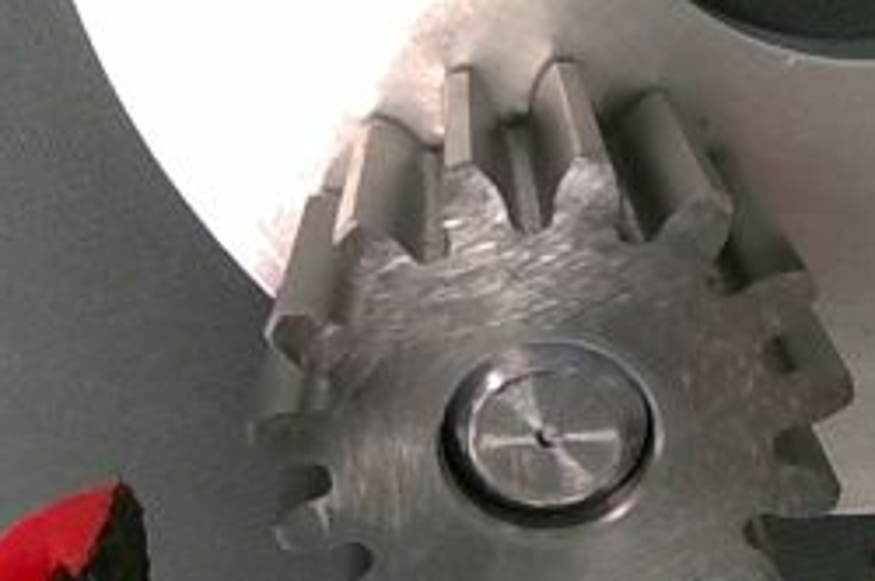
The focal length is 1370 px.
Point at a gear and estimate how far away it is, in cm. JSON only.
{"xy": [551, 362], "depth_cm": 9.5}
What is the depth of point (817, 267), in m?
0.117
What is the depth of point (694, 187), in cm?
9.4
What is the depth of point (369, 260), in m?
0.095
